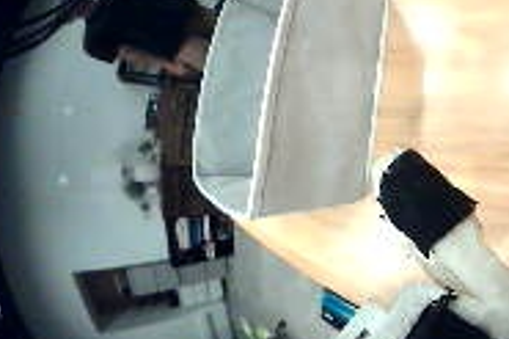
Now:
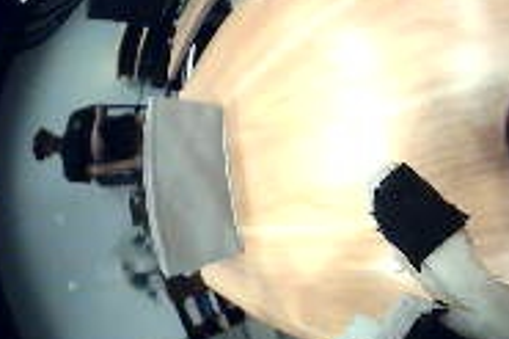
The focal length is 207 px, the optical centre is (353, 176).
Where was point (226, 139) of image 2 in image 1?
[386, 34]
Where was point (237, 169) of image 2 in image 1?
[406, 79]
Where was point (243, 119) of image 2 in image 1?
[443, 19]
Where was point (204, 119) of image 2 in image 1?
out of view
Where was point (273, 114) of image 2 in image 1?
out of view
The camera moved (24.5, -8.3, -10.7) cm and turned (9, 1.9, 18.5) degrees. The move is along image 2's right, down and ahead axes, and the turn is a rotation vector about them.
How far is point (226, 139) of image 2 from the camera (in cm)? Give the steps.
In image 1: (386, 34)
Lens distortion: too large to triangulate
Depth by eye: about 39.2 cm
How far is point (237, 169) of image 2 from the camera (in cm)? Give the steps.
In image 1: (406, 79)
Lens distortion: too large to triangulate
Depth by eye: about 36.9 cm
